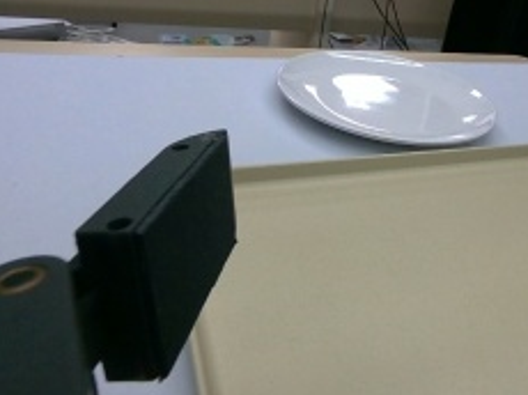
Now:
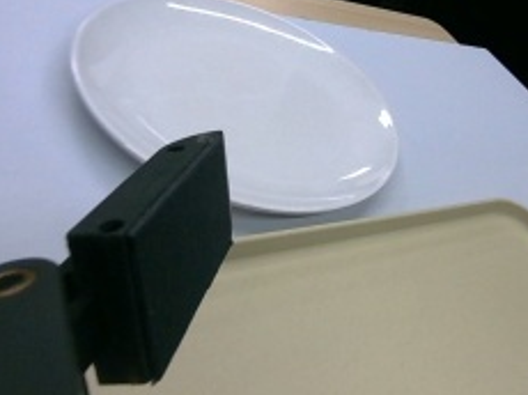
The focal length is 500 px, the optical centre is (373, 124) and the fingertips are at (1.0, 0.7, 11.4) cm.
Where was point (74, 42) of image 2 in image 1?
[278, 75]
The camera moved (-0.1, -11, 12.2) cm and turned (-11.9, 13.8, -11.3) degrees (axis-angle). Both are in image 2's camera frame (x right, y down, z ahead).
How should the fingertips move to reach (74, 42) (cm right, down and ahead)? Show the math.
Match in image 1: (278, 75)
Lens distortion: small
Without the rotation = (278, 75) rotated by (11.9, -13.8, 11.3) degrees = (161, -75)
Shift in y = -75 - 42 = -117 px
Pixels from centre = -75 - 124 = -199 px
Depth = (focal length × move down - pixels from centre × move ahead) / shift = (500 × (-11) - (-199) × 12.2) / (-117) = (-5500 - (-2427.8)) / (-117) = -3072.2 / (-117) = 26.3 cm
Right of the camera = (x - centre x) × depth / focal length = (74 - 373) × 26.3 / 500 = -15.7 cm
Down from the camera = (y - centre y) × depth / focal length = (42 - 124) × 26.3 / 500 = -4.3 cm
Offset = (right, down, depth) - fingertips = (-15.7, -4.3, 26.3) - (1.0, 0.7, 11.4) = (-16.7, -5.0, 14.9) cm
Between the fingers? no
